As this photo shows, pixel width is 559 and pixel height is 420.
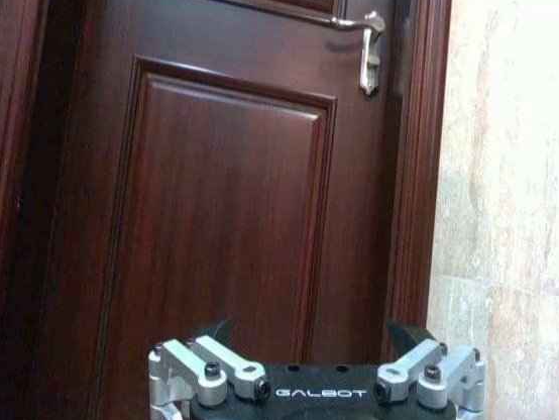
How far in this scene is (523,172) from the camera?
2.161 ft

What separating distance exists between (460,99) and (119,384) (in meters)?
0.862

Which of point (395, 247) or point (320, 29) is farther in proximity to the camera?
point (320, 29)

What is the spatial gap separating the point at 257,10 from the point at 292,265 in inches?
17.79

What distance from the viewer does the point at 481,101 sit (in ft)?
2.191

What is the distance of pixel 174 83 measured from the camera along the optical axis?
762 mm

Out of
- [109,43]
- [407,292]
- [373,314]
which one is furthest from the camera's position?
[109,43]

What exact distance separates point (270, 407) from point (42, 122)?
0.744m

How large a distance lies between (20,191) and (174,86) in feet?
1.095

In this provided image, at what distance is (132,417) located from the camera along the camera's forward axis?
0.725 meters

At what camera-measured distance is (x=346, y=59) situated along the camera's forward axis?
0.771 metres

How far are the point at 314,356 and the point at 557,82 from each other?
0.692m

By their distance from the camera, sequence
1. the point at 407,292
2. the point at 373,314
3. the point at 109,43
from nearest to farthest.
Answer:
1. the point at 407,292
2. the point at 373,314
3. the point at 109,43

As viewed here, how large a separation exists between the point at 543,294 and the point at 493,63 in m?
0.374

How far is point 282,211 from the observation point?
74.8 centimetres

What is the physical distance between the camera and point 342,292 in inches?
29.12

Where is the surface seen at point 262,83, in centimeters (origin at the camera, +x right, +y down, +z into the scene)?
(-3.7, -21.8, 76.4)

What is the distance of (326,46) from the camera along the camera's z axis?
0.773m

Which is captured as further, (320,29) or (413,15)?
(320,29)

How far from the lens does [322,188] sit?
29.60 inches

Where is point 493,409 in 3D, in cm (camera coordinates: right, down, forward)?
(42.3, 29.5, 61.7)

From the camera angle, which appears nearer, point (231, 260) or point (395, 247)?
point (395, 247)

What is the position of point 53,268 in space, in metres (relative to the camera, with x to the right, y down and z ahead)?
(-0.487, 0.095, 0.726)
